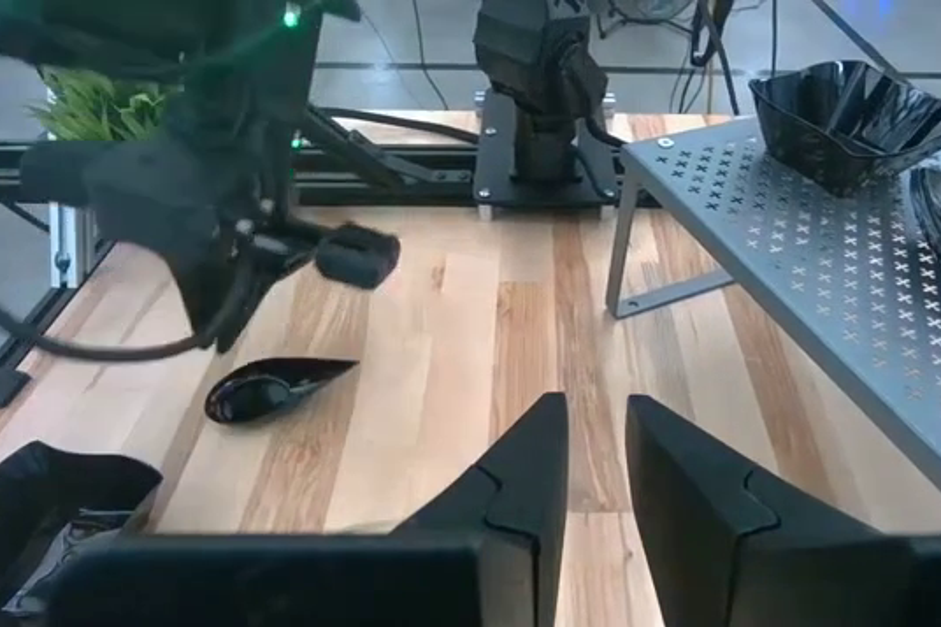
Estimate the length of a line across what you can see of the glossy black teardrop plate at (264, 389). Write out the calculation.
True span ≈ 3.6 cm
Opposite edges: (273, 359), (288, 410)
Span in pixels = √((288 - 273)² + (410 - 359)²) = 53 px
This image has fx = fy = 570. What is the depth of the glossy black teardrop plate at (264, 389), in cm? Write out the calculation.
Distance from the camera = focal length × true span / span in pixels = 570 × 3.6 / 53 = 38.7 cm
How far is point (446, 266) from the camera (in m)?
0.46
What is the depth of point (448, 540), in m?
0.04
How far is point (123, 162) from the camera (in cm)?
24.6
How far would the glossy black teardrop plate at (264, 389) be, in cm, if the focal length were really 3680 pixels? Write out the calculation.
Distance from the camera = focal length × true span / span in pixels = 3680 × 3.6 / 53 = 250.0 cm
